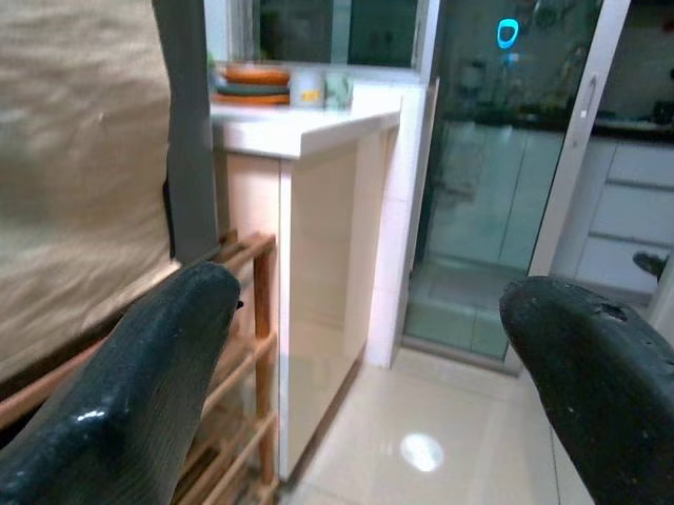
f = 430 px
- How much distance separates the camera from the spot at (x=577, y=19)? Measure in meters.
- approx. 1.02 meters
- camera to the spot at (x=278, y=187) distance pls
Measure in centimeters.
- approx. 66 centimeters
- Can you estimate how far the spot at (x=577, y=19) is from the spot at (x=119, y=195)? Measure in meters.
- approx. 1.12 meters
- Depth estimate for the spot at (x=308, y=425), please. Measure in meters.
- approx. 0.94 meters
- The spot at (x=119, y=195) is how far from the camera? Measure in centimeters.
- approx. 40 centimeters
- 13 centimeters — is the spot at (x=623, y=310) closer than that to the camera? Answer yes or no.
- yes
